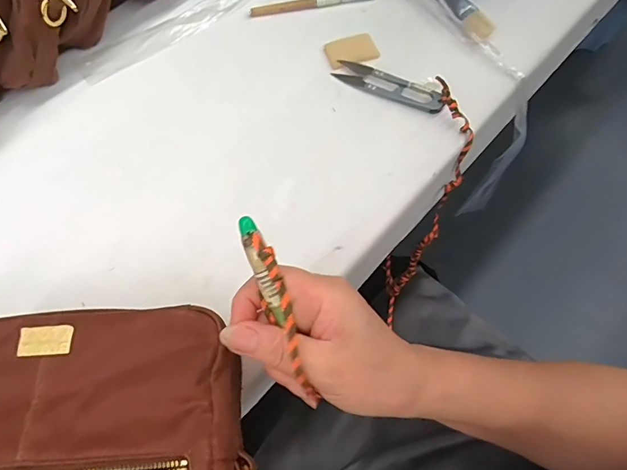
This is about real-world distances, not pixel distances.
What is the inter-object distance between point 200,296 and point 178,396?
9.5 cm

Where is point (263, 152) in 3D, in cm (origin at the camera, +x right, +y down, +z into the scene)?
(-4.3, -7.1, 36.9)

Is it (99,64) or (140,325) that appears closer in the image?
(140,325)

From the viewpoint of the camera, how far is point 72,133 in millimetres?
391

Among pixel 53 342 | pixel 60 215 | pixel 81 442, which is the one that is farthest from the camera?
pixel 60 215

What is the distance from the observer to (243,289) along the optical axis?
0.241 metres

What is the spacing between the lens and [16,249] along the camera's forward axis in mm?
335

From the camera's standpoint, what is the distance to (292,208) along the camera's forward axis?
340 mm

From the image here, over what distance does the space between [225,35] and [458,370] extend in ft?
1.222

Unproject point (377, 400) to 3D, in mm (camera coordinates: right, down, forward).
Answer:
(34, 89, 239)

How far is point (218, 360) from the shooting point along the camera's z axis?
242mm

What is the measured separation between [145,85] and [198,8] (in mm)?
109

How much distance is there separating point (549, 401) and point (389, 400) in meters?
0.118

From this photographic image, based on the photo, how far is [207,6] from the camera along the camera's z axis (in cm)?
45.0

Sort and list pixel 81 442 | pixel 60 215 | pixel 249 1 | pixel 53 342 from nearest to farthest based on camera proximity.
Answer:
pixel 81 442, pixel 53 342, pixel 60 215, pixel 249 1

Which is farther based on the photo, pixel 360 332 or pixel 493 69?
pixel 493 69

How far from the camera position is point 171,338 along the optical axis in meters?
0.236

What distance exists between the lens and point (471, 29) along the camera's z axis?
42.2 cm

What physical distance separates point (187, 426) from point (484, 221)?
133.9cm

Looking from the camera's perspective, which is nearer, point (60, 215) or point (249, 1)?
point (60, 215)

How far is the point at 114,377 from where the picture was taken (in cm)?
22.2

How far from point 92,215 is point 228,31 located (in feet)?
0.760

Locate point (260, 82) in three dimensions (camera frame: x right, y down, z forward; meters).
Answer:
(-0.051, -0.144, 0.409)
